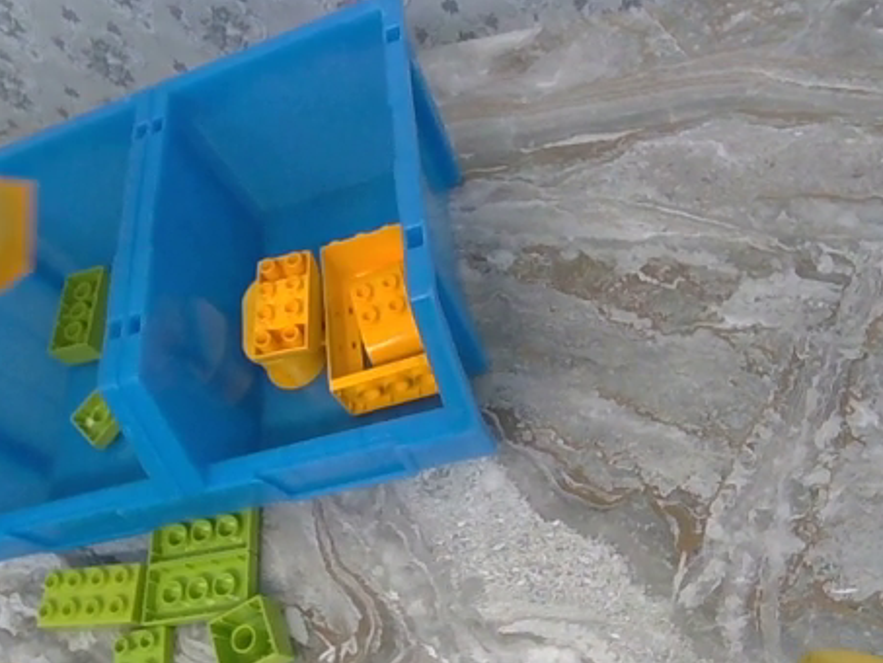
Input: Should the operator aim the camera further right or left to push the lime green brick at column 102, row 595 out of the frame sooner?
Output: Right.
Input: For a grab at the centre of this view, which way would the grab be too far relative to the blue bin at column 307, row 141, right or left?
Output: Right.
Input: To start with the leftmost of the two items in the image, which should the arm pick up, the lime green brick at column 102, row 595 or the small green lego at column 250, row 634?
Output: The lime green brick.
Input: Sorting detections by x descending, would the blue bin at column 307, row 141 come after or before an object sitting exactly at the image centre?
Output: After.
